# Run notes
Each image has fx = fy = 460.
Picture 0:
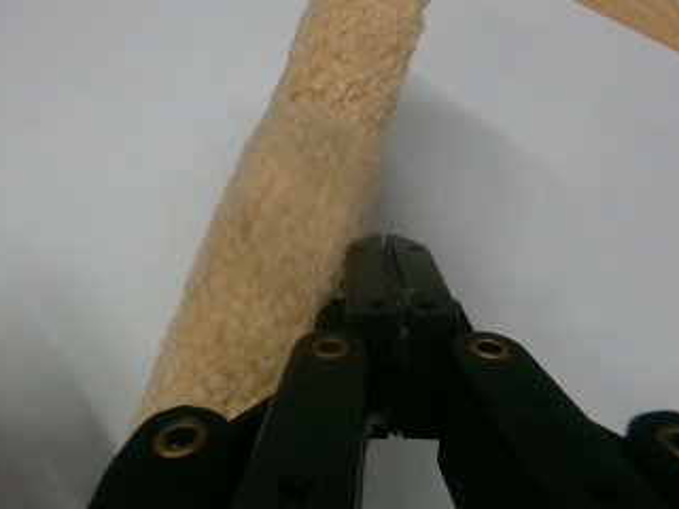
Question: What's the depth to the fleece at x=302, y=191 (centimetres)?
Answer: 11.8

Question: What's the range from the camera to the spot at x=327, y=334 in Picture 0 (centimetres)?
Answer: 7.8

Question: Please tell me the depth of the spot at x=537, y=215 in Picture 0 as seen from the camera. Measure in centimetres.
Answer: 23.5

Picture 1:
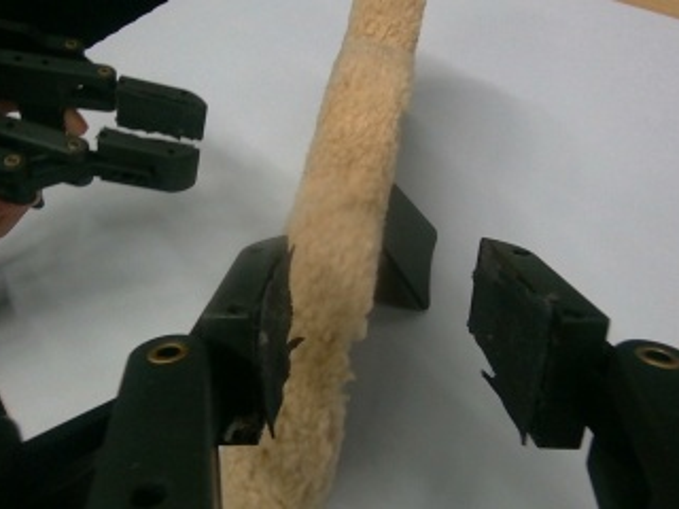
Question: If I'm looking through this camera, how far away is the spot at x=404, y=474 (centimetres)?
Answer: 20.7

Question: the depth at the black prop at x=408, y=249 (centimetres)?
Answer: 24.0

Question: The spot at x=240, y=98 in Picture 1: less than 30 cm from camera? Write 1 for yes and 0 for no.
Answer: 0

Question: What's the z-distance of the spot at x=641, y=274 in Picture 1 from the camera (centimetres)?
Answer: 24.1

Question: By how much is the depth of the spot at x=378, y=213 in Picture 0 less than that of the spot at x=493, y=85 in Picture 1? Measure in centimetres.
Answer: 9.9

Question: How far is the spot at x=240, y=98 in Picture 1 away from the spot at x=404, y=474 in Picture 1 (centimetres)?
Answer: 29.6

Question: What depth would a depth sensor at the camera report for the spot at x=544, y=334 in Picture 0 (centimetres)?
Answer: 20.7

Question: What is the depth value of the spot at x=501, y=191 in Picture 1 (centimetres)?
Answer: 28.3

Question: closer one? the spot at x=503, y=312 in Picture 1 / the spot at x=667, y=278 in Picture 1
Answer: spot at x=503, y=312 in Picture 1

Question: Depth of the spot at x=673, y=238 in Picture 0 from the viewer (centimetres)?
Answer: 22.9

